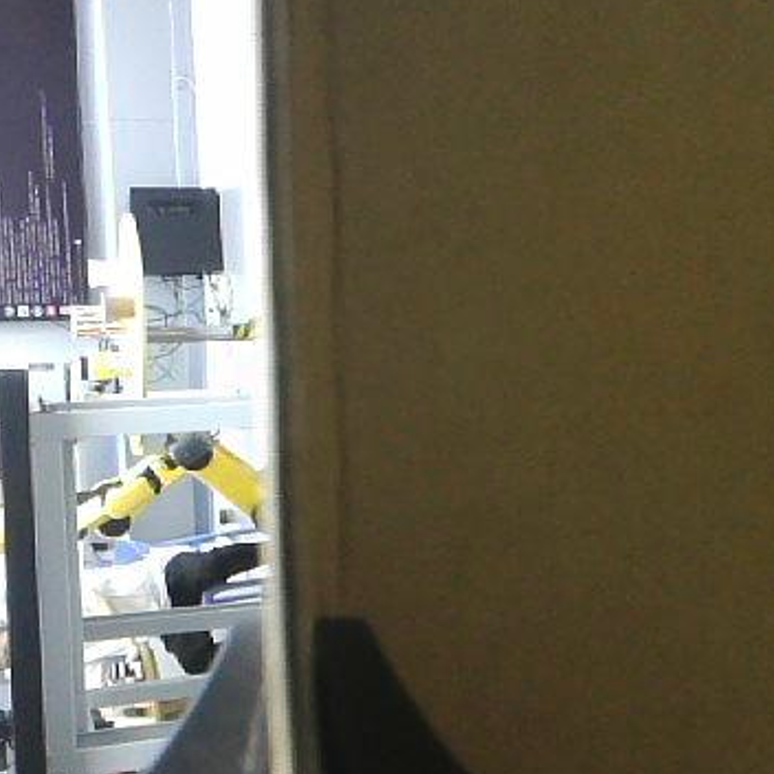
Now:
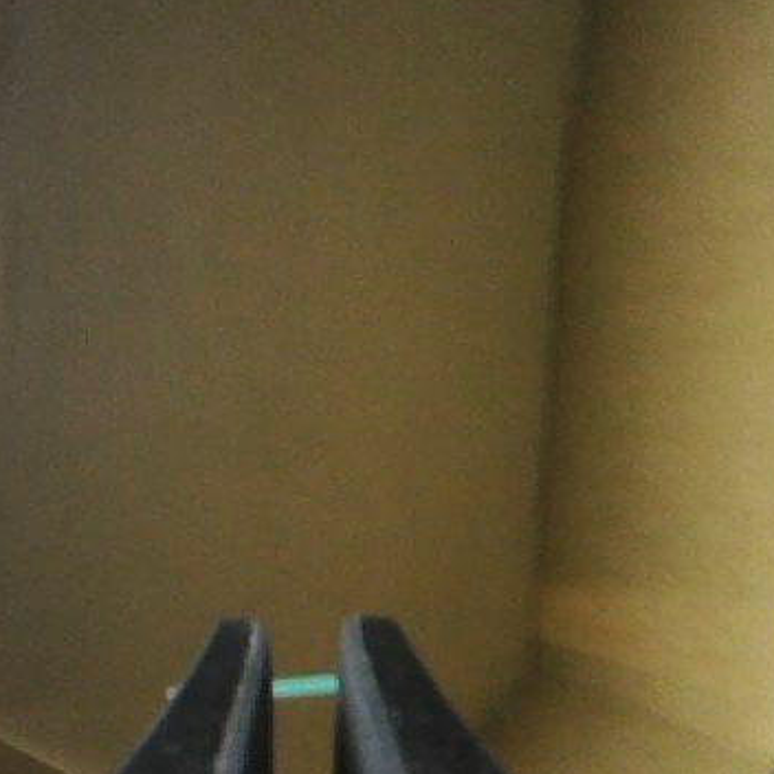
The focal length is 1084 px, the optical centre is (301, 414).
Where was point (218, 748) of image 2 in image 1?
on the gripper
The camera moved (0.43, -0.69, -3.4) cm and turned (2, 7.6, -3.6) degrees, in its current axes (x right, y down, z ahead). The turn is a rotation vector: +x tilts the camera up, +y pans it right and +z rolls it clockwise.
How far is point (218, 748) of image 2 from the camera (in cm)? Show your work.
In image 1: it moves with the camera, so can't triangulate
Depth: about 8.8 cm
